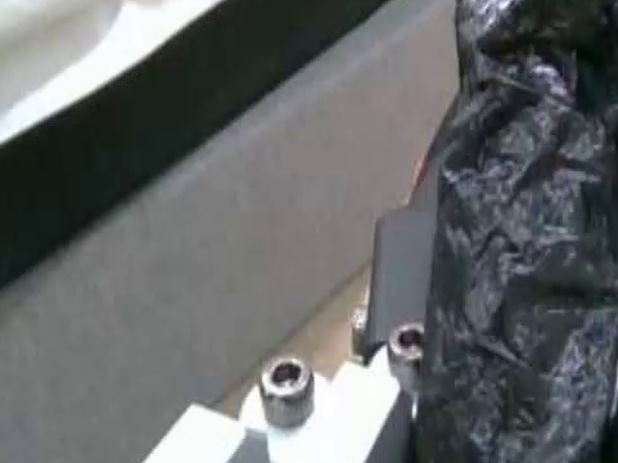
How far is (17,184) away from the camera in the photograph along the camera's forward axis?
0.40 meters

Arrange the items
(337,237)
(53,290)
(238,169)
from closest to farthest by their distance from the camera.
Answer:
(53,290) < (238,169) < (337,237)

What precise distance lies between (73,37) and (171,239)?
16.9cm

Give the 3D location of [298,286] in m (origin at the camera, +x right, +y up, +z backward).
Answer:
(-0.007, -0.038, -0.604)

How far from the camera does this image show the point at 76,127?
0.41m

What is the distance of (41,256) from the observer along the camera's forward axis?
1.402 feet

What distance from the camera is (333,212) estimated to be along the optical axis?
61.3 cm

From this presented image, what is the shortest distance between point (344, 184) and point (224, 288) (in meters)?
0.14

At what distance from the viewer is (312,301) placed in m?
0.62

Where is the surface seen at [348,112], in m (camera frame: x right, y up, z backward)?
(0.039, 0.085, -0.594)

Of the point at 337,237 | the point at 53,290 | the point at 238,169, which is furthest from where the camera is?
the point at 337,237

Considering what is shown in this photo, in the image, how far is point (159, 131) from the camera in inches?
18.13

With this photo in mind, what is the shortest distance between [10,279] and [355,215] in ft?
1.03

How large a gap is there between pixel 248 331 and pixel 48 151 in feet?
0.74

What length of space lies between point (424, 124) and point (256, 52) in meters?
0.25

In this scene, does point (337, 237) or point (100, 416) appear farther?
point (337, 237)

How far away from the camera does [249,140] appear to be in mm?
518

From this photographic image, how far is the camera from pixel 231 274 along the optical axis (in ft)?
1.78

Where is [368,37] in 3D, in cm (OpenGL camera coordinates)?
(5.8, 14.2, -60.7)

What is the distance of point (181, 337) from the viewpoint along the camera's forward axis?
52.7 cm

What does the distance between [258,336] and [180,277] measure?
0.338 feet

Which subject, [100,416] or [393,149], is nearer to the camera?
[100,416]
